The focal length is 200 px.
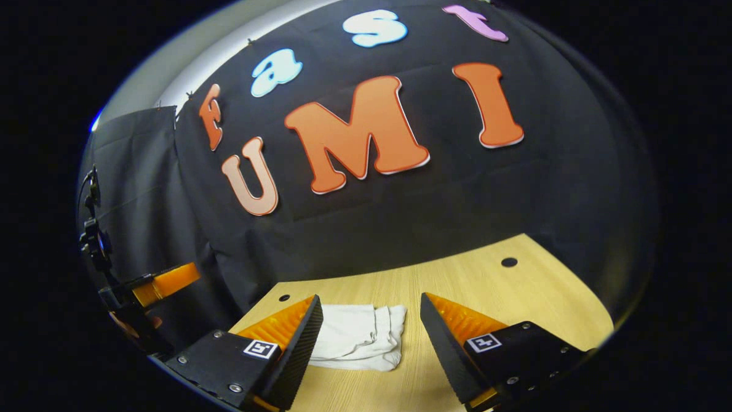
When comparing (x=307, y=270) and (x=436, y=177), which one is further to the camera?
(x=307, y=270)

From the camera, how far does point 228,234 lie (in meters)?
0.704

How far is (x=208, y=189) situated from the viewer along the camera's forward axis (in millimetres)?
655

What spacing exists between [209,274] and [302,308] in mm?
899

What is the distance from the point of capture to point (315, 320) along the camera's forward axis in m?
0.115

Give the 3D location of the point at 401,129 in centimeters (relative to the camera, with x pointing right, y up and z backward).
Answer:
(9.7, 23.8, -49.9)

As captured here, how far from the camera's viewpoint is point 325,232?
0.647 metres

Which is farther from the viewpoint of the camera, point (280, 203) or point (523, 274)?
point (280, 203)

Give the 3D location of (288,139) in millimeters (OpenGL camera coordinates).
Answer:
(-239, 235, -545)

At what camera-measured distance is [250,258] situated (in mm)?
729

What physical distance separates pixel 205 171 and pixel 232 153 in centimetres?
20.9

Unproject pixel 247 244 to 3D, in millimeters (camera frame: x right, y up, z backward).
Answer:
(-503, -182, -714)

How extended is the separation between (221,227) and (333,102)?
730mm

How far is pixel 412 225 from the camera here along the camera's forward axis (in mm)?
608

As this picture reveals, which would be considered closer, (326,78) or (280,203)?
(326,78)

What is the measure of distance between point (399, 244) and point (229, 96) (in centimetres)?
90.7

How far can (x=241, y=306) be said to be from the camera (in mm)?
706

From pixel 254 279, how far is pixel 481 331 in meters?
0.947

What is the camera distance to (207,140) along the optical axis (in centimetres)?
58.9

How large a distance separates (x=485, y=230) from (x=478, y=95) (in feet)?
1.655

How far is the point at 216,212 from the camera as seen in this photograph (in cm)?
68.0
